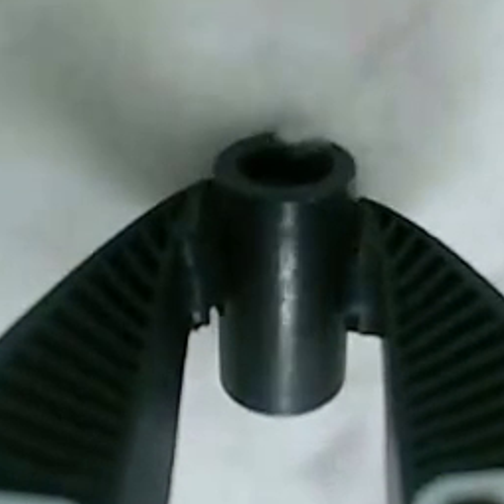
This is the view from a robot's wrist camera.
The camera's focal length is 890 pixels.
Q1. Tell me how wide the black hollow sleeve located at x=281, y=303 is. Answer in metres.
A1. 0.020 metres

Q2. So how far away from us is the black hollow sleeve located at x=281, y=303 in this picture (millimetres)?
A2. 128 millimetres

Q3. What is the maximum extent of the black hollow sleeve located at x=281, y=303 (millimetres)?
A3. 41 millimetres

